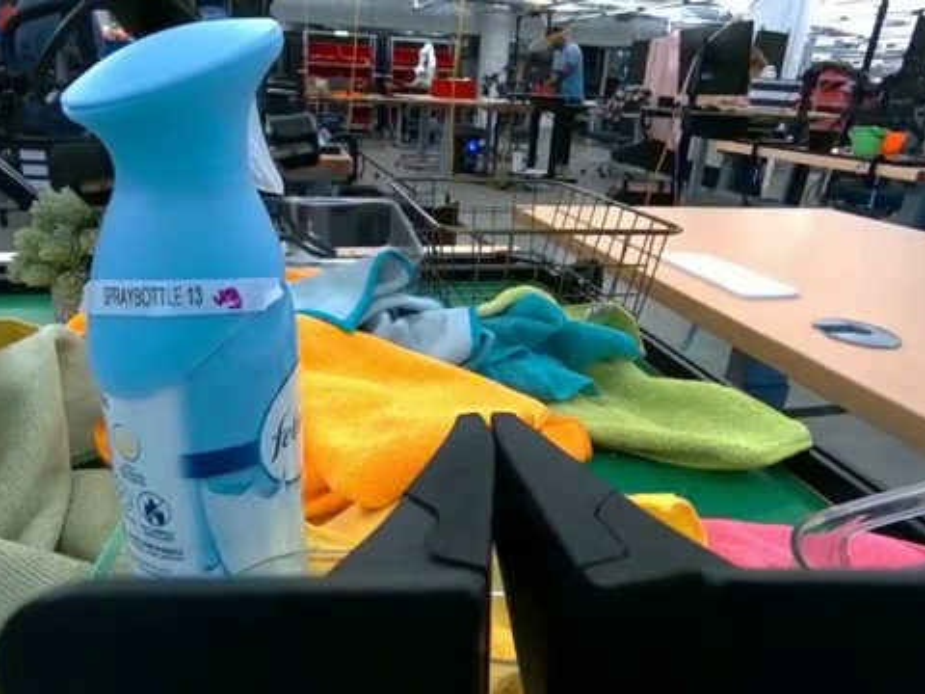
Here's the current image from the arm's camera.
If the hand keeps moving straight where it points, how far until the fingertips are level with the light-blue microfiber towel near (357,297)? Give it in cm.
roughly 29.3 cm
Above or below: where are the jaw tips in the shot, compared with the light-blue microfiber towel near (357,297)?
below
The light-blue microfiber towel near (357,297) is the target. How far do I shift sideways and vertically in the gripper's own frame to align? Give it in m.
left: 0.053 m, then down: 0.056 m
